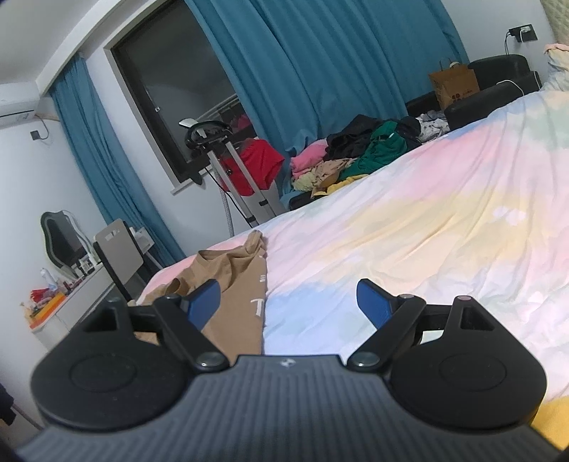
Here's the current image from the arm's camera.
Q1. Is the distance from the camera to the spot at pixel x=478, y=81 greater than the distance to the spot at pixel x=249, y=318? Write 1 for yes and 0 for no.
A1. 1

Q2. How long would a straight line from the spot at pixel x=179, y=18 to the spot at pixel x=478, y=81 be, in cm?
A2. 217

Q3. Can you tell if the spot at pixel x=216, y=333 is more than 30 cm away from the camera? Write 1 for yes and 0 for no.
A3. 1

